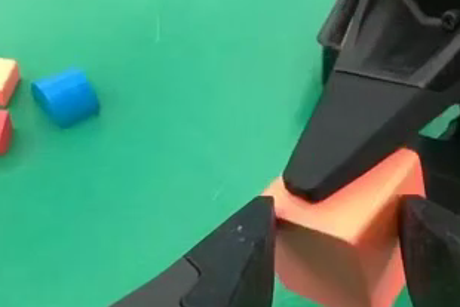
Query: If every pixel's x is replaced by image width minus x, does the cube located at column 339, row 263 then sit to the right or left of the blue block located at column 66, row 95?
A: right B: left
Result: B
Query: Going straight to the blue block located at column 66, row 95 from the cube located at column 339, row 263, does the wrist move toward the image's right or left side?
A: right B: left
Result: B
Query: Rotating the picture 90 degrees counterclockwise, which would sit farther right, the blue block located at column 66, row 95 or the cube located at column 339, row 263?
A: the cube B: the blue block
Result: A
Query: If they were matching objects, which would take up fewer pixels in this wrist-camera shot, the cube located at column 339, row 263 or the blue block located at column 66, row 95?
A: the cube B: the blue block
Result: B
